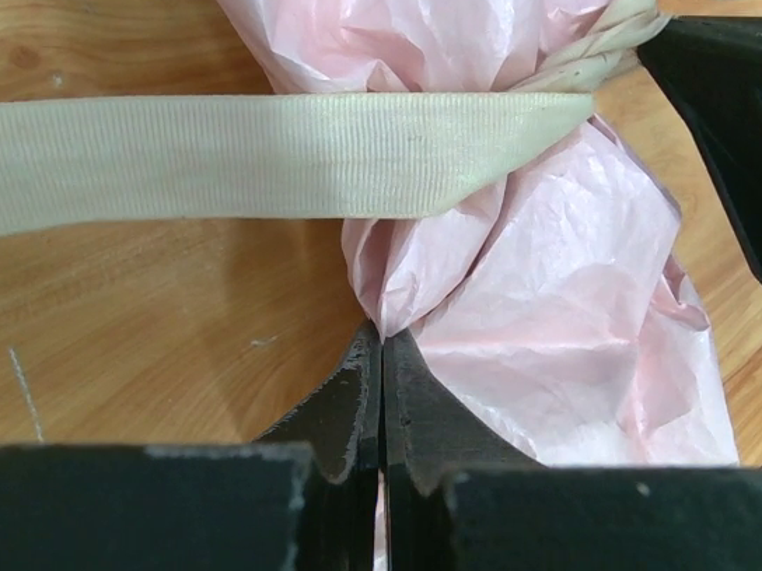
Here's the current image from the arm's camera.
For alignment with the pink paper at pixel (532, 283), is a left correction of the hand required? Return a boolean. False
